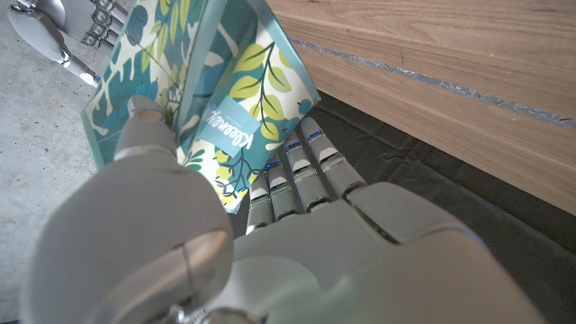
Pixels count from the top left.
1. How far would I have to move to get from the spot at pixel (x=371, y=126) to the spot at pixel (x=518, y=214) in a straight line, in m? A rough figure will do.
~0.36 meters
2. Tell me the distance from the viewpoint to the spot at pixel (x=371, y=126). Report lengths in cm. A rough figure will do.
~63 centimeters
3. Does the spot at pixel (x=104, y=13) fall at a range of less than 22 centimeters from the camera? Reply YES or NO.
NO
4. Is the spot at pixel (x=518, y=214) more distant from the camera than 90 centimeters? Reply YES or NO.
NO
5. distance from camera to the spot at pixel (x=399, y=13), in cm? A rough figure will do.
~26 centimeters
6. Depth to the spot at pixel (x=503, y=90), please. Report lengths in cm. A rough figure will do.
~25 centimeters
